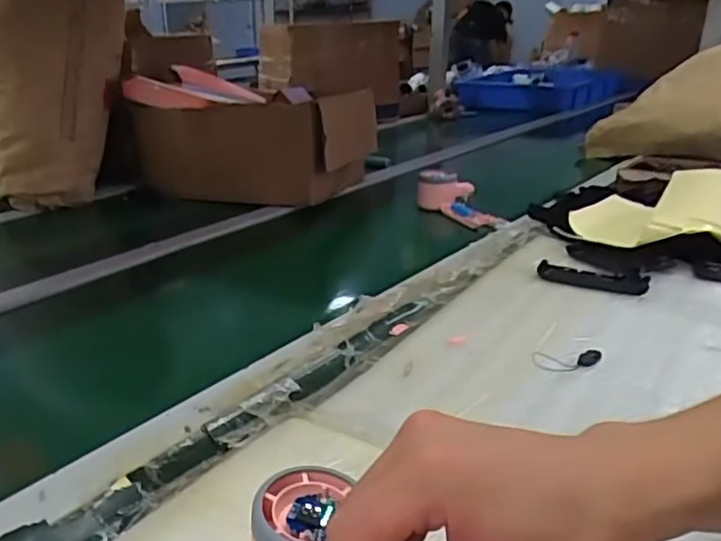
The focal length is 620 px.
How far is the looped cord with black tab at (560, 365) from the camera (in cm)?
50.9
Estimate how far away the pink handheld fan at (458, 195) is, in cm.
91.1
